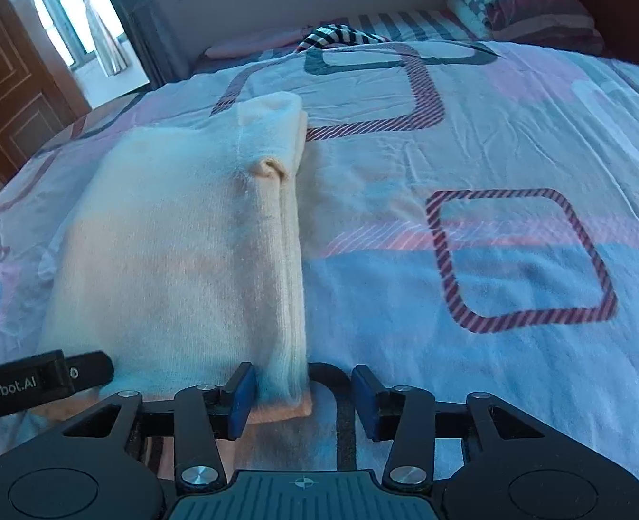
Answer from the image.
The distance from the camera to the bedspread located at column 517, row 158 comes out to 22.2 cm.
The distance between the lens and point column 306, row 306 is 18.3 cm.
A straight line from point column 134, row 303 to the bedspread located at column 517, row 158 would be 27.0 cm long.
Relative to the camera, the sweater located at column 191, row 254 sits at a depth of 18.7 cm.
In this image, the depth of point column 556, row 61 is roughly 33.5 cm.
